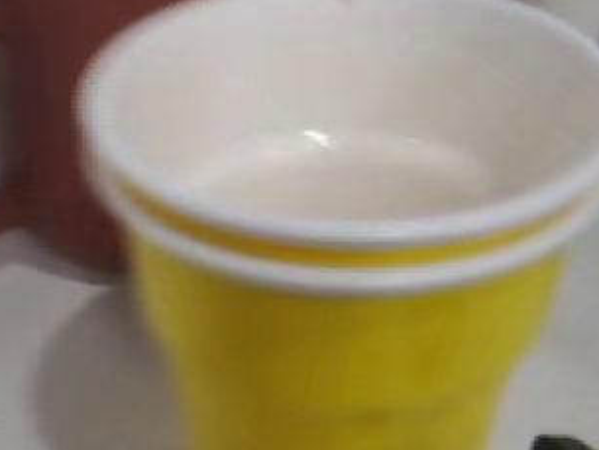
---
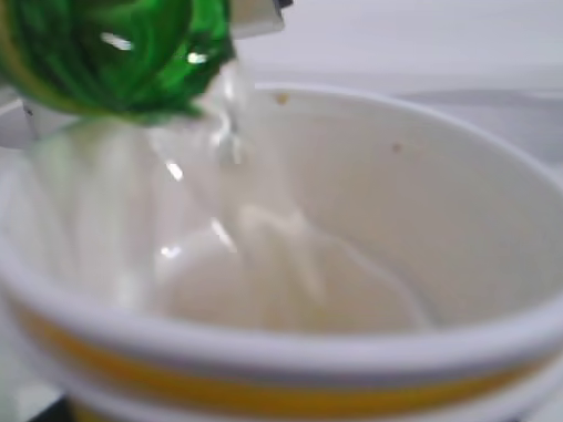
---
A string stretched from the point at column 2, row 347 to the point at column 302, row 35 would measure 0.360 m.
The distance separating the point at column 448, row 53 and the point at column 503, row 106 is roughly 0.098 m.
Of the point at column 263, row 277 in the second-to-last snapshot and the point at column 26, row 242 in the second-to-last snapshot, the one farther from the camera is the point at column 26, row 242 in the second-to-last snapshot.
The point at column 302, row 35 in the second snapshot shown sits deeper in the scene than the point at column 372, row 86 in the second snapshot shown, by 0.095 m.
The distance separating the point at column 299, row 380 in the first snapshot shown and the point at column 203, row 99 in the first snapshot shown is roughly 0.053 m.
